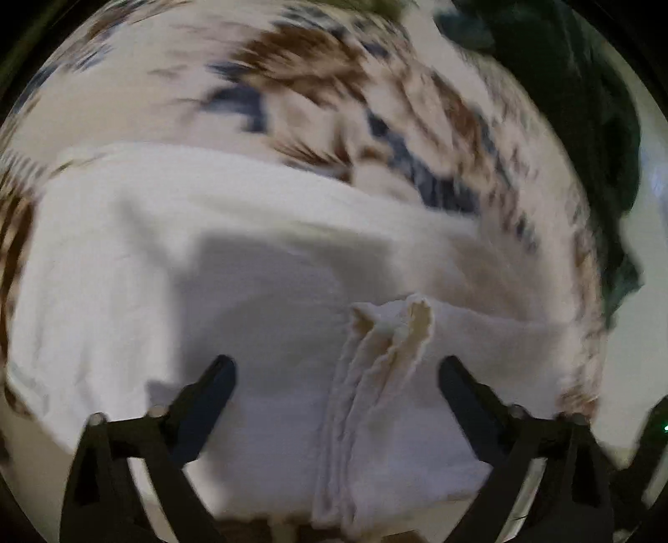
Question: how much further is point (335,86) than point (368,329) from the cam
(Unit: millimetres) Format: JSON
Answer: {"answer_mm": 33}

Question: Okay, how far behind point (145,166) does the floral bed blanket at (292,83) sit, in millimetres? Format: JSON
Answer: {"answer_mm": 49}

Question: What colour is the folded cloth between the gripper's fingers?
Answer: The folded cloth is white.

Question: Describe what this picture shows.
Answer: A black two-fingered gripper is held over a pale cloth with a raised fold, lying on flower-patterned fabric, with dark green material at the upper right.

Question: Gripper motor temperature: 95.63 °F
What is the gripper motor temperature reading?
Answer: 95.63 °F

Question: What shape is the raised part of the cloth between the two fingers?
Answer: A narrow, upright fold

